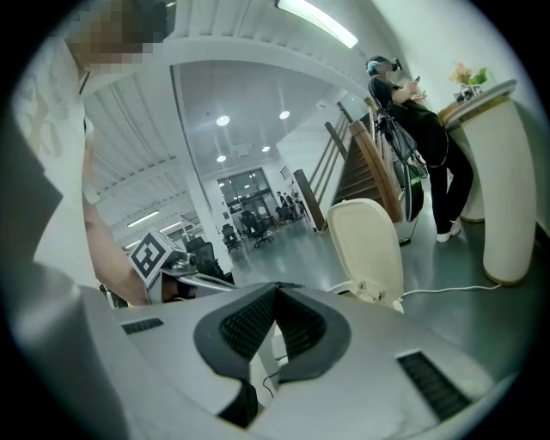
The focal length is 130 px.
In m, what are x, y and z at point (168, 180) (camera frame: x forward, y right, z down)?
(2.724, -2.748, -0.957)

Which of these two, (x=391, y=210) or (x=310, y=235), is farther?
(x=310, y=235)

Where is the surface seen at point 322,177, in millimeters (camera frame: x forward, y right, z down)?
(2766, 1095, -919)

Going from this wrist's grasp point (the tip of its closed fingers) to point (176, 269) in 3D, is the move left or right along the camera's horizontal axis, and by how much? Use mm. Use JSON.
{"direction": "left", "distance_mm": 141}

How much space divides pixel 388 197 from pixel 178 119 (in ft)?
10.21

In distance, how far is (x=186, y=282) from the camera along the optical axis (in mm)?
154

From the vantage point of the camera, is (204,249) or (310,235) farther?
(310,235)

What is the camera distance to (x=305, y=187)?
2481 millimetres

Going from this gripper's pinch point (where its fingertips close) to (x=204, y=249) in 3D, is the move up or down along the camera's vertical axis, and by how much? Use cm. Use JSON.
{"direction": "down", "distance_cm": 47.5}

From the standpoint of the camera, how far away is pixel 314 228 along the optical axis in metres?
2.63

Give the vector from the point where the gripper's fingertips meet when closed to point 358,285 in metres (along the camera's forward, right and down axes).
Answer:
(0.182, 0.234, 0.130)

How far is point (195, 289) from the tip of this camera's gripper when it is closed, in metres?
0.13

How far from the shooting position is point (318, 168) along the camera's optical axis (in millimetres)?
2769

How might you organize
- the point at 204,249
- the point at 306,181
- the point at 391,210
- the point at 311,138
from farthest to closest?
the point at 311,138 > the point at 306,181 > the point at 204,249 > the point at 391,210

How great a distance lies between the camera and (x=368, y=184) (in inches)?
80.46

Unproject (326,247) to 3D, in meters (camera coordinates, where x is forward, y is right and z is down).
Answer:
(1.700, 0.717, 0.418)

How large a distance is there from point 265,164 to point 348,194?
4228 mm

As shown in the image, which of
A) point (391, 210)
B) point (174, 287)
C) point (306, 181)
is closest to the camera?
point (174, 287)

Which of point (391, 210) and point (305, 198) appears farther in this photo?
point (305, 198)

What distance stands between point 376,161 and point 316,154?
193.7 cm

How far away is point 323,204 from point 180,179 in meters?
3.65

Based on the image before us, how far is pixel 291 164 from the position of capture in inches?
102.88

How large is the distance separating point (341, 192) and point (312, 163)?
0.94 m

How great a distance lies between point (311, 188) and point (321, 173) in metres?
0.55

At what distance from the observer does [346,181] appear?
8.953ft

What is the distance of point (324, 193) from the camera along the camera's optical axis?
2.71m

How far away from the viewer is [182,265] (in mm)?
178
